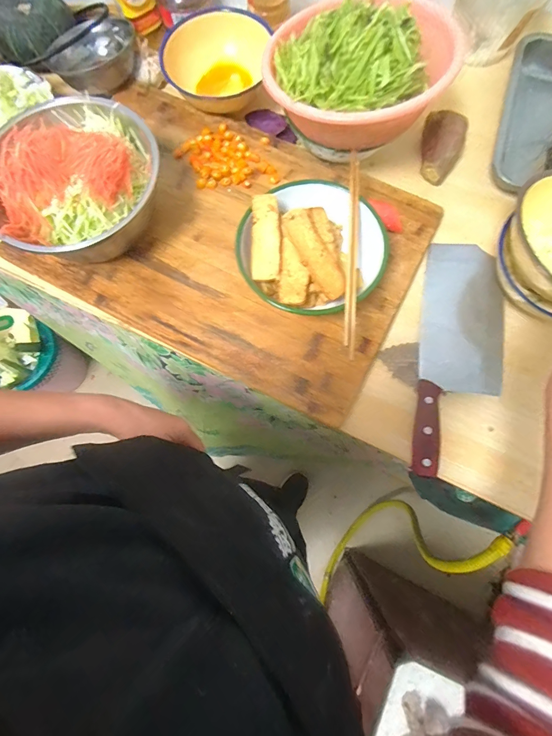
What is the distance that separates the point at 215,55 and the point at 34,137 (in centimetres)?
33.3

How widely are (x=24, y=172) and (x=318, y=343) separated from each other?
401mm

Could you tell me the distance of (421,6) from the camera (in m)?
0.481

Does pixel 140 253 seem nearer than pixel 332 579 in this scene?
Yes

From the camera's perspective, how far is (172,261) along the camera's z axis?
514 millimetres

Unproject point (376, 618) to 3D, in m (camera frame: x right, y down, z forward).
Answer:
(0.207, 0.518, 0.735)

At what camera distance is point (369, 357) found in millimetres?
475

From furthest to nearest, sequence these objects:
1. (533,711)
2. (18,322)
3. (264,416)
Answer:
(18,322) → (264,416) → (533,711)

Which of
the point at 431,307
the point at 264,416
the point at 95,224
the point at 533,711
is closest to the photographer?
the point at 533,711

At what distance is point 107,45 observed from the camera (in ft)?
1.903

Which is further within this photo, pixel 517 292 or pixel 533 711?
pixel 517 292

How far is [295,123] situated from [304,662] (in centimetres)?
54.5

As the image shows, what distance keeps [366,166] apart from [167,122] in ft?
1.062

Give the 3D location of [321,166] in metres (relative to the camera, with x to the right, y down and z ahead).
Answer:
(0.069, -0.301, 0.533)

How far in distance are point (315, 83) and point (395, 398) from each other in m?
0.411

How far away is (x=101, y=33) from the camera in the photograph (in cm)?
57.7

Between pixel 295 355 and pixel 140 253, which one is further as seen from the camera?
pixel 140 253

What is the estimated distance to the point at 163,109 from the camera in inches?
22.28

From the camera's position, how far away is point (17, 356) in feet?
3.718

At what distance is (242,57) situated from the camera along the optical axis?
0.578 meters

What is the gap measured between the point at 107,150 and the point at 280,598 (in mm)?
508

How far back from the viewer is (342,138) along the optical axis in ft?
1.517

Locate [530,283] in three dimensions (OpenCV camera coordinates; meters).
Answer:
(0.322, -0.107, 0.452)
